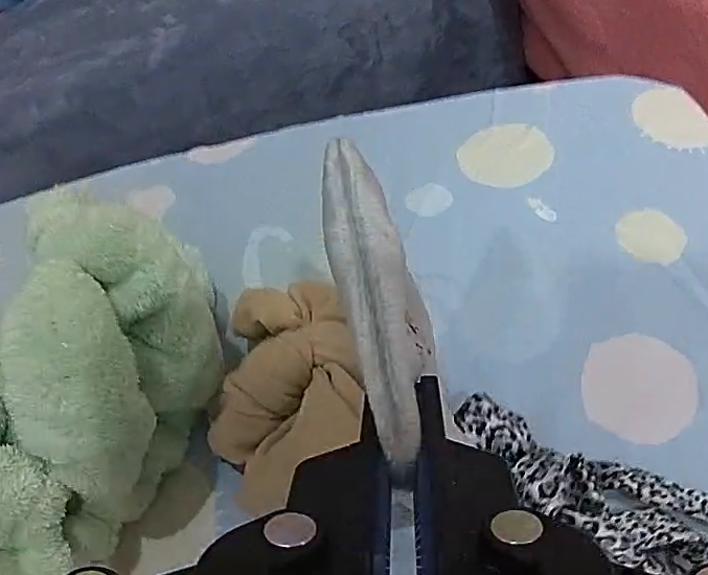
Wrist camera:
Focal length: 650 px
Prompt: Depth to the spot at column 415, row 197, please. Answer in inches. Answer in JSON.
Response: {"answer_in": 12}

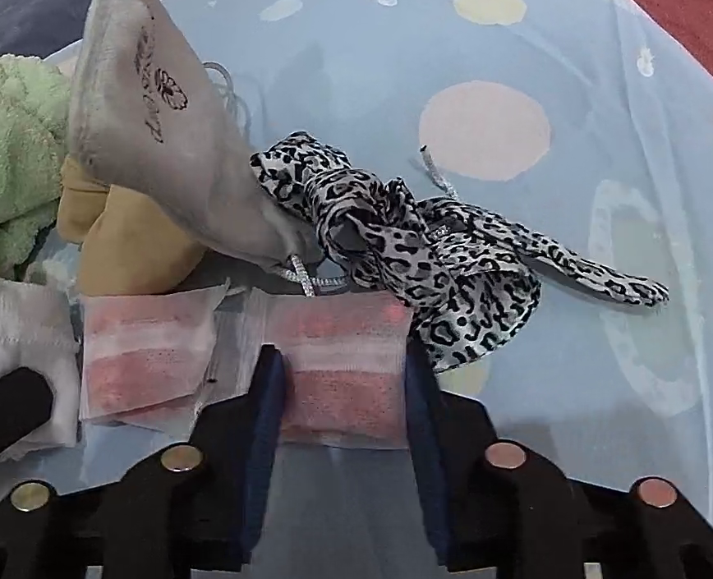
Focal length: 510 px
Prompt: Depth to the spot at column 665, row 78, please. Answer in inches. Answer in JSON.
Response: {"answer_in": 6}

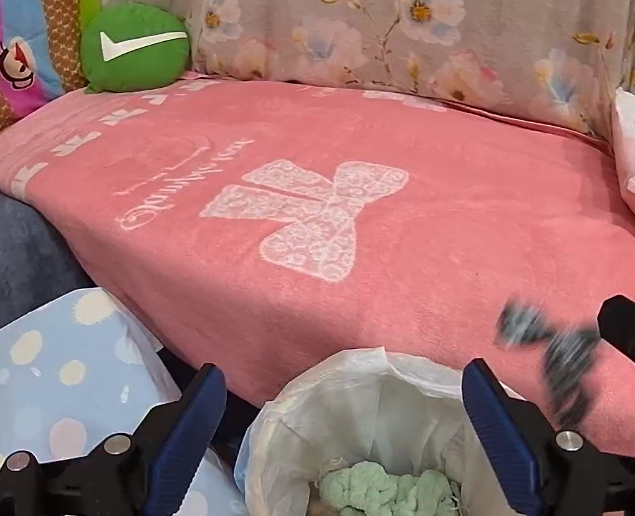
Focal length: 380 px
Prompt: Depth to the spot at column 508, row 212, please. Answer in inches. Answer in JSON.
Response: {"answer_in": 19}

